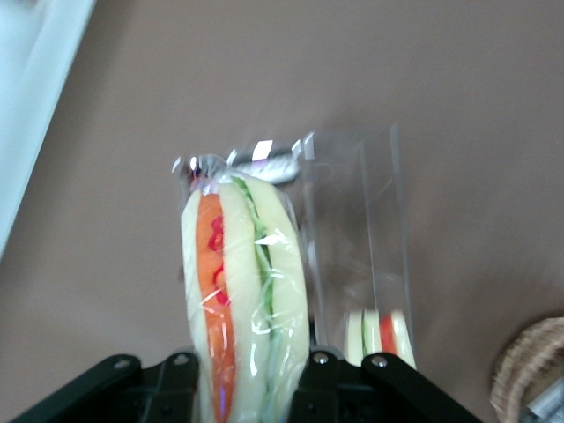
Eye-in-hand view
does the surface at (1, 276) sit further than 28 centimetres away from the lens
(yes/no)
yes
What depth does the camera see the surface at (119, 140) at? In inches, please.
roughly 17.6 inches
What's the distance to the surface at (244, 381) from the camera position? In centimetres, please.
roughly 10.4 centimetres
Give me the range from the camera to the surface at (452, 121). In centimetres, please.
roughly 41.6 centimetres
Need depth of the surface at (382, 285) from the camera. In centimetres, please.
roughly 44.4 centimetres
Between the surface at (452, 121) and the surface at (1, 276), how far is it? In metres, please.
roughly 0.650 metres
